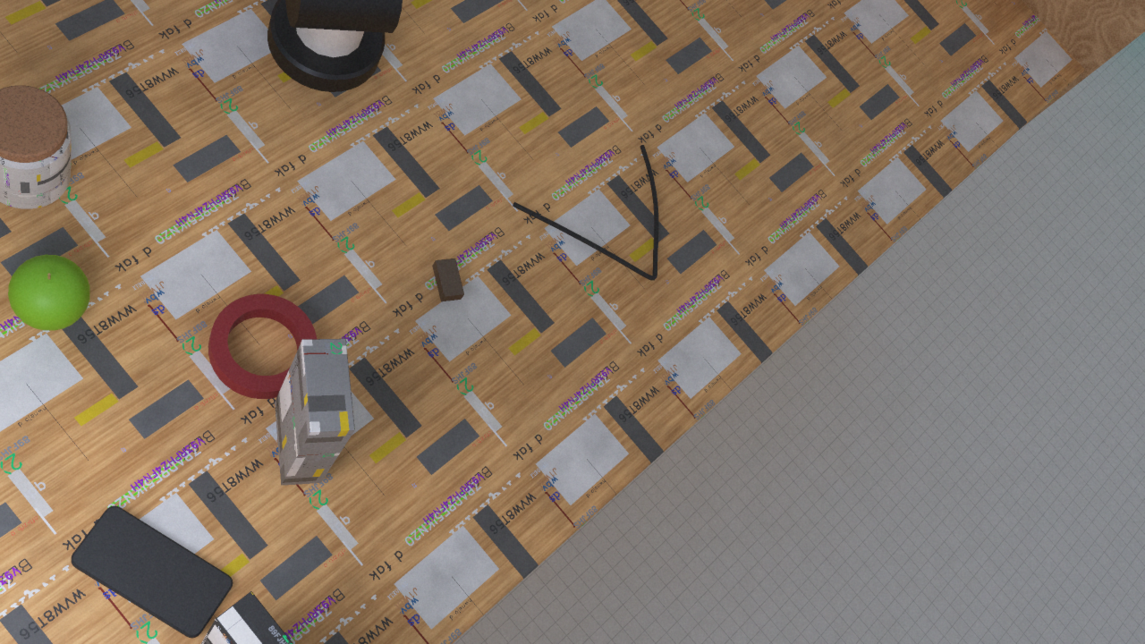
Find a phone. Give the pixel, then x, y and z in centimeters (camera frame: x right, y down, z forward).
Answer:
[152, 571], at (-40.8, 24.3, 124.3)

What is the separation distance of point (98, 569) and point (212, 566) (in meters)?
0.105

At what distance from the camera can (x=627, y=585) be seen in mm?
2229

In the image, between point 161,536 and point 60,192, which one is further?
point 60,192

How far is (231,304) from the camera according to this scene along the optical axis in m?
1.356

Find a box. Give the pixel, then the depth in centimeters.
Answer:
(314, 411), 117.3 centimeters

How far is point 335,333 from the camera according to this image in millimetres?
1410

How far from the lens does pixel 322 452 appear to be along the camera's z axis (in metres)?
1.233

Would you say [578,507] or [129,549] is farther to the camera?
[578,507]

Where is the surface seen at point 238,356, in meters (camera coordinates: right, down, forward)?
(-0.356, 0.037, 1.362)

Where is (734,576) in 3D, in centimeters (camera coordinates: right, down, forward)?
(29.3, 45.9, 230.7)

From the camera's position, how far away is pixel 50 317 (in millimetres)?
1257

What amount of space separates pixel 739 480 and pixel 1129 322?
1.111 metres

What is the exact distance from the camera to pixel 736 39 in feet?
5.838

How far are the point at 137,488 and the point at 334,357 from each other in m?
0.260

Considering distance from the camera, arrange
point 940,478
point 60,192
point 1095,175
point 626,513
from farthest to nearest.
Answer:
point 1095,175, point 940,478, point 626,513, point 60,192

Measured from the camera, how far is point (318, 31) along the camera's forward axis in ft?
4.796

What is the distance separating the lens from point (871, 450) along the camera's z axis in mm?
2513

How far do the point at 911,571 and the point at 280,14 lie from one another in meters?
1.602
